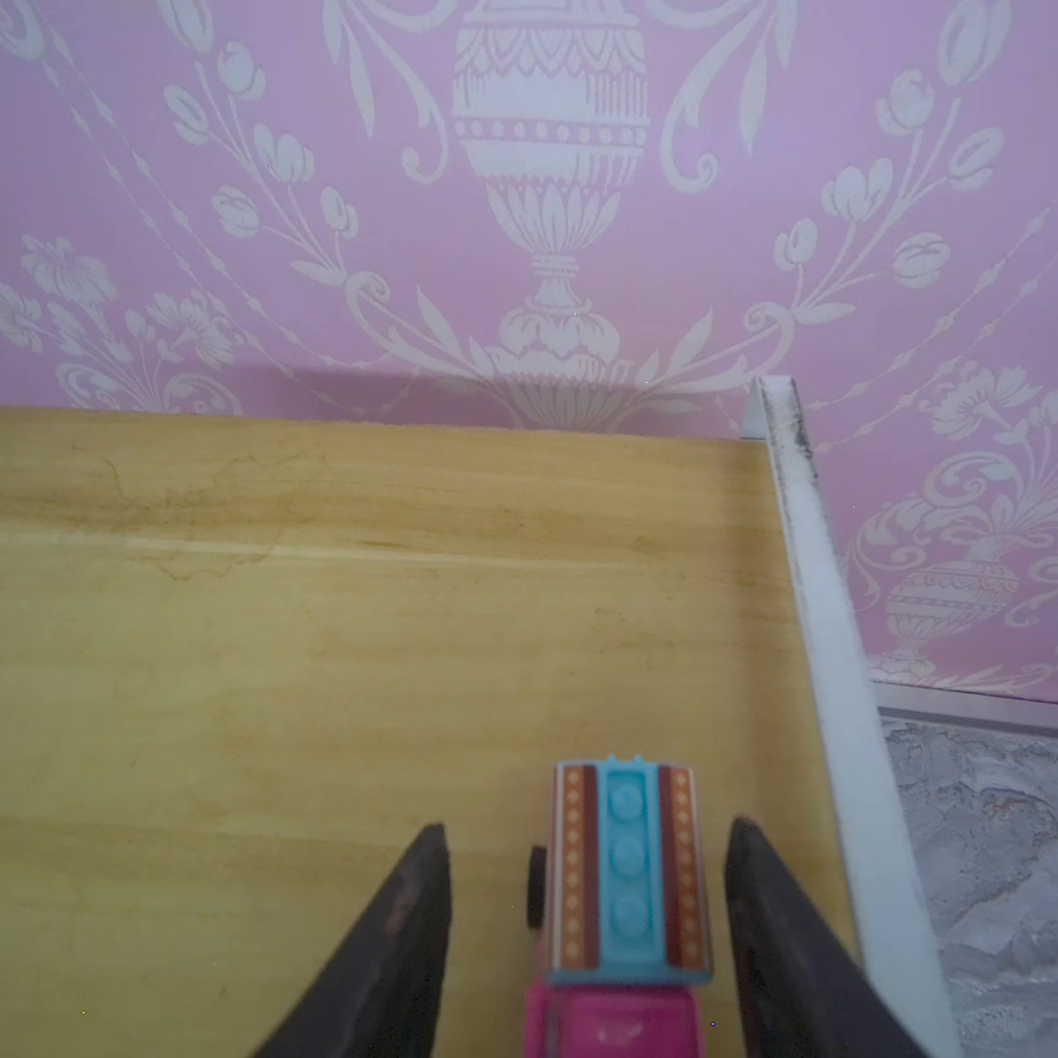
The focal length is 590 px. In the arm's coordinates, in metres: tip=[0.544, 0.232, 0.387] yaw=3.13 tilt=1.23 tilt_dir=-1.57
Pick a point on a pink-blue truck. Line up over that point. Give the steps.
Pink-blue truck: pixel (626, 871)
Spot straight below the gripper: (584, 858)
Gap right in the picture ≈ 0.006 m
Gap up in the picture ≈ -0.002 m
Picture right, in the arm's axes = (cos(yaw), sin(yaw)) = (cos(3.13), sin(3.13)) = (-1.000, 0.012)
Picture up, in the arm's axes = (-sin(yaw), cos(yaw)) = (-0.012, -1.000)
Move = gap right × picture right + gap up × picture up = 0.006 × (-1.000, 0.012) + (-0.002) × (-0.012, -1.000) = (-0.006, 0.002) m
New position = tip + move = (0.544, 0.232) + (-0.006, 0.002) = (0.538, 0.234) m
Distance to move = √((-0.006)² + 0.002²) = 0.006 m
Lined up before the move (within 0.02 m)? 0.006 < 0.02, so yes
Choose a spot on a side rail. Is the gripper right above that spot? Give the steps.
Side rail: pixel (823, 642)
Spot straight below the gripper: (584, 858)
Gap right in the picture ≈ 0.050 m
Gap up in the picture ≈ 0.041 m
Picture right, in the arm's axes = (cos(yaw), sin(yaw)) = (cos(3.13), sin(3.13)) = (-1.000, 0.012)
Picture up, in the arm's axes = (-sin(yaw), cos(yaw)) = (-0.012, -1.000)
Move = gap right × picture right + gap up × picture up = 0.050 × (-1.000, 0.012) + 0.041 × (-0.012, -1.000) = (-0.050, -0.040) m
New position = tip + move = (0.544, 0.232) + (-0.050, -0.040) = (0.494, 0.192) m
Distance to move = √((-0.050)² + (-0.040)²) = 0.064 m
Lined up (within 0.02 m)? 0.064 ≥ 0.02, so no
